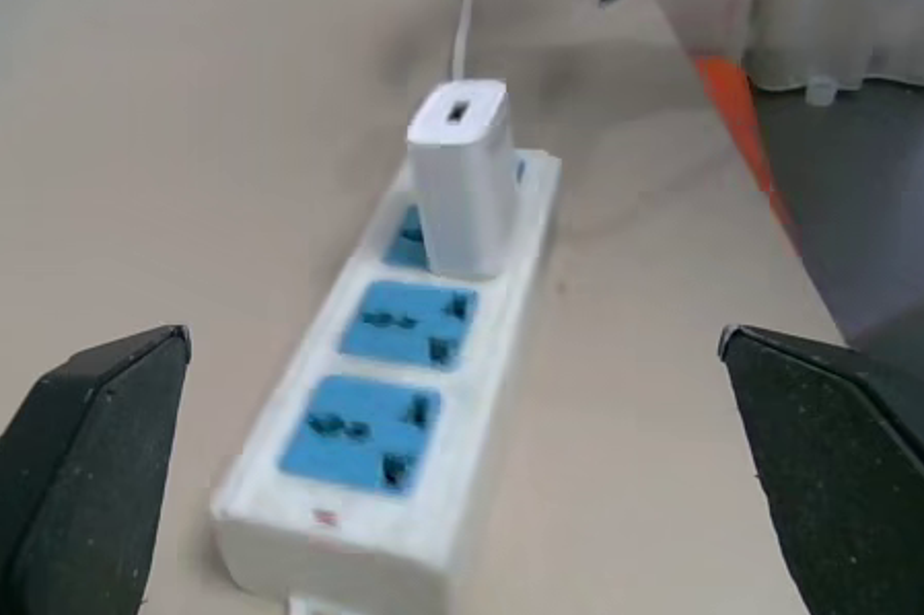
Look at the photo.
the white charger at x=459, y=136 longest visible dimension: 5.9 centimetres
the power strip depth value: 19.0 centimetres
